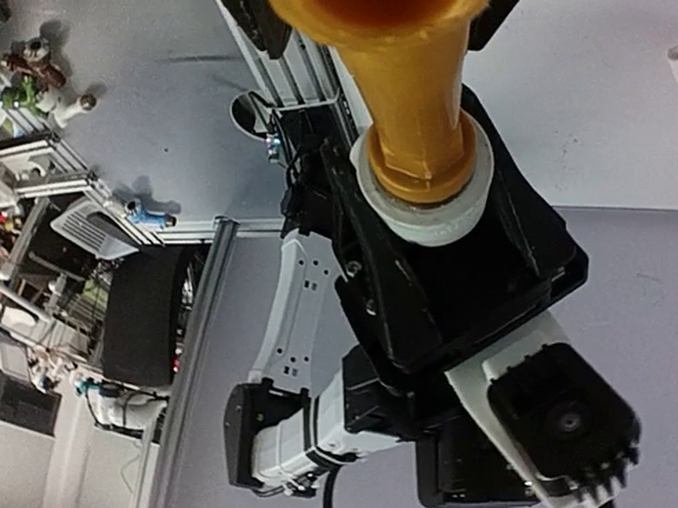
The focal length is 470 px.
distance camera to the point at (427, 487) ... 25 centimetres
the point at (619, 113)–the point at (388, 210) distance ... 53 centimetres
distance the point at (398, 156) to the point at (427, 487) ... 21 centimetres
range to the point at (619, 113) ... 50 centimetres
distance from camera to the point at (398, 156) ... 11 centimetres
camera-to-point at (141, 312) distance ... 143 centimetres
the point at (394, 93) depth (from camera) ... 8 centimetres
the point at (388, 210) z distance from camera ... 13 centimetres
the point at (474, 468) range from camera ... 21 centimetres
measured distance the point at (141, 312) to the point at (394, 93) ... 151 centimetres
